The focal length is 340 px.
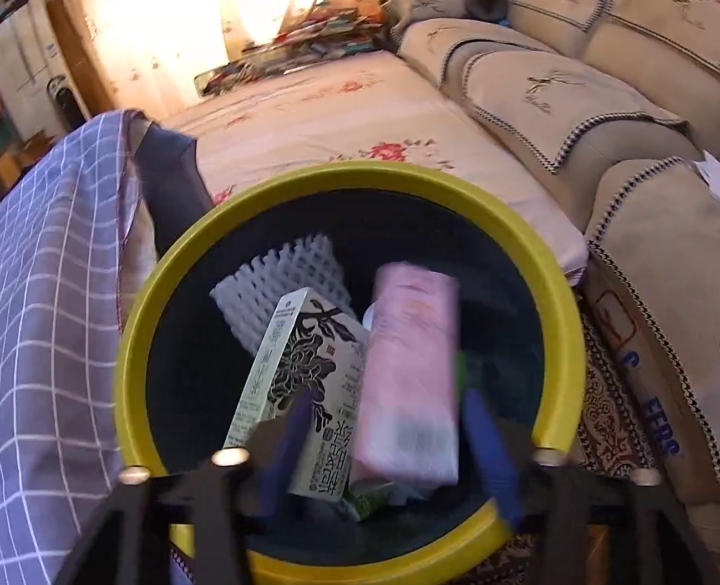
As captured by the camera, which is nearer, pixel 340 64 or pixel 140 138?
pixel 140 138

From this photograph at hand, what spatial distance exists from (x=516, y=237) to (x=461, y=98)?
1.229 m

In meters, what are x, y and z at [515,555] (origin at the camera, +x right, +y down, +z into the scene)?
(0.320, 0.563, 0.509)

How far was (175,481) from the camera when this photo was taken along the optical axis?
70 mm

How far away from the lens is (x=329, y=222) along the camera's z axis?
22.4cm

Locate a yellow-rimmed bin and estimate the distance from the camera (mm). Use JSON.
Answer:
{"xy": [553, 300], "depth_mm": 130}

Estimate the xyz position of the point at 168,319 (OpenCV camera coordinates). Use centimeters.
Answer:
(-11.5, 1.5, 18.1)

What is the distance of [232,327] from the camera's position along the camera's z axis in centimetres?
20.3

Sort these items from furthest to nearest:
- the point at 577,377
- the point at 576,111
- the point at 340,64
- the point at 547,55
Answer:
the point at 340,64 > the point at 547,55 > the point at 576,111 > the point at 577,377

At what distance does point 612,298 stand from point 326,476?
0.783m

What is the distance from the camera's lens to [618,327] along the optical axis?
641 millimetres

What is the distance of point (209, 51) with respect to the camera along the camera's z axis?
1827 millimetres

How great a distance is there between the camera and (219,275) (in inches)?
8.17

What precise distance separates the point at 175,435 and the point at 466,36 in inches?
58.39

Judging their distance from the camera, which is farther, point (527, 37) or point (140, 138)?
point (527, 37)

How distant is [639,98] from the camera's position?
0.620 metres

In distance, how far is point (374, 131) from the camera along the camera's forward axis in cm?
113.6

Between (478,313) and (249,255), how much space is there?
0.496 feet
